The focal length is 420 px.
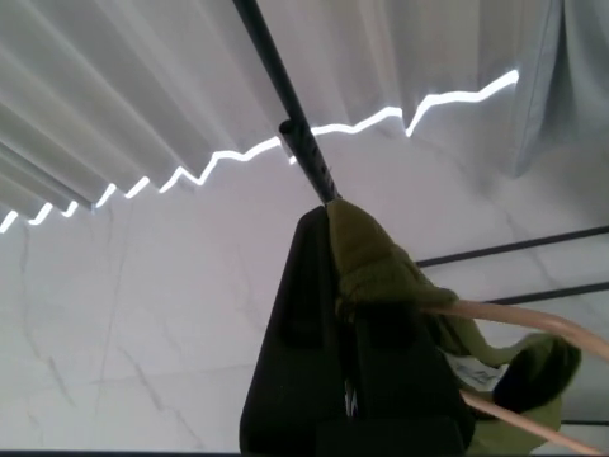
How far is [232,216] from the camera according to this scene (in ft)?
4.72

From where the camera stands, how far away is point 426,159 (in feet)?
4.31

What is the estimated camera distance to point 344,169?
1.39 metres

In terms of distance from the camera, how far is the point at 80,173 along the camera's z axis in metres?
1.52

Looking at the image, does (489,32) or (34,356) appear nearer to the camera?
(489,32)

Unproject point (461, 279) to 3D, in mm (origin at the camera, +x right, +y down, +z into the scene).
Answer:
(424, 140, 1115)

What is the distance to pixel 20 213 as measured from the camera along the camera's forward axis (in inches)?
66.84

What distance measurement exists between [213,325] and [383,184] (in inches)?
27.51

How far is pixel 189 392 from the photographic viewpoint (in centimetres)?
118.6

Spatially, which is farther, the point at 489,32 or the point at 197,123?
the point at 197,123

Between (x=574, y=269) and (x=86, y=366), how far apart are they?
4.840ft

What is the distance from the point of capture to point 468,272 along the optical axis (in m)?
1.12

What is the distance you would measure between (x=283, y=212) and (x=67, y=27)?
0.79 meters

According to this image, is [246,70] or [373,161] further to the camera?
[373,161]

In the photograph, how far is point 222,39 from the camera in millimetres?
1090

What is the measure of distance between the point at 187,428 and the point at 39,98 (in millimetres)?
1065

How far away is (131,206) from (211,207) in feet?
1.21

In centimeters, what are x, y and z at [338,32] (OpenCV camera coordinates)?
(9.4, -54.7, 114.3)

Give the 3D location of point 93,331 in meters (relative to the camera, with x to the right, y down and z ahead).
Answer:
(-0.729, 0.358, 1.384)

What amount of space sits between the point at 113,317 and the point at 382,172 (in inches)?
40.85

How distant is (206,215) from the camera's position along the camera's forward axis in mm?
1474
